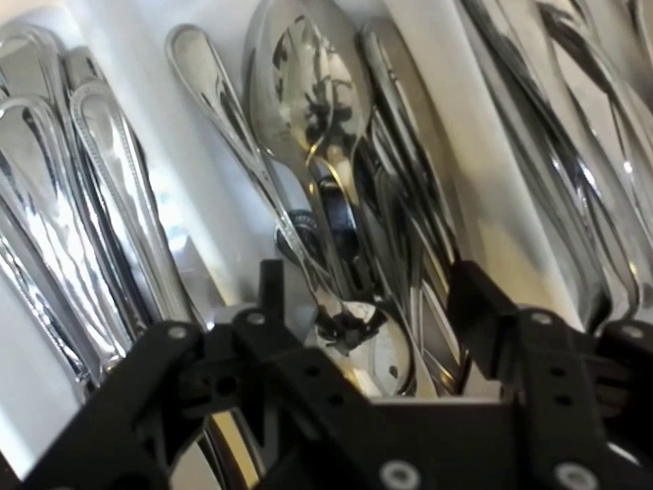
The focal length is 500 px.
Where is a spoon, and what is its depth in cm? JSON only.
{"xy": [345, 315], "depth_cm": 19.2}
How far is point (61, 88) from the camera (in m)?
0.18
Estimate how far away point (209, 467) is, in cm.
20.5
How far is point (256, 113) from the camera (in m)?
0.18
